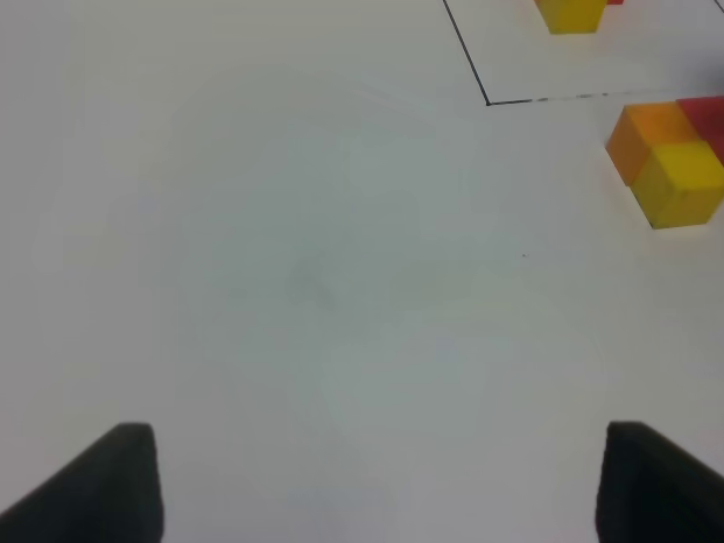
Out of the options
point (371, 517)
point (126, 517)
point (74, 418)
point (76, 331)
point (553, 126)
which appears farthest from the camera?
point (553, 126)

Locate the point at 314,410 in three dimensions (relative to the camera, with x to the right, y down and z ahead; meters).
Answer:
(-0.026, 0.075, 0.382)

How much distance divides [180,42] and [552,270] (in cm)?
33.8

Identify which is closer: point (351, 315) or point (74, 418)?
point (74, 418)

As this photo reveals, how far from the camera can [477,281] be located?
43.6 centimetres

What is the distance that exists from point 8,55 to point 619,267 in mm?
469

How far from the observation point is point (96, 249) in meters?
0.439

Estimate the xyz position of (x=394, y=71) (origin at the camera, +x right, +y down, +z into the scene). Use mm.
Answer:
(25, -155, 549)

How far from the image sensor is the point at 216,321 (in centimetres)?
41.2

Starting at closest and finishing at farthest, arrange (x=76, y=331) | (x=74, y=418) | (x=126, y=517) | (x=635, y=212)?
1. (x=126, y=517)
2. (x=74, y=418)
3. (x=76, y=331)
4. (x=635, y=212)

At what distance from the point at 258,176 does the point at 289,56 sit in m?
0.129

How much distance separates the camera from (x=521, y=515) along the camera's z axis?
353 mm

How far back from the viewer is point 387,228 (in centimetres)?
45.7

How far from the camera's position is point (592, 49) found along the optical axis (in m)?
0.573

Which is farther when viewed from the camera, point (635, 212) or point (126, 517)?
point (635, 212)

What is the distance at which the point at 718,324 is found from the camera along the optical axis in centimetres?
42.3

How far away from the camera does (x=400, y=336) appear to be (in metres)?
0.411

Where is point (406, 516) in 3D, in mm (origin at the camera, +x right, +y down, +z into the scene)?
(22, 120, 351)

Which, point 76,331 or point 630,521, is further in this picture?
point 76,331

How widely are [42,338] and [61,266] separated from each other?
5.0 centimetres

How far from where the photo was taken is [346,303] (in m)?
0.423

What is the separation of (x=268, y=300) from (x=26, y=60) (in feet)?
0.957

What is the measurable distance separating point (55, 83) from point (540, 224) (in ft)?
1.195
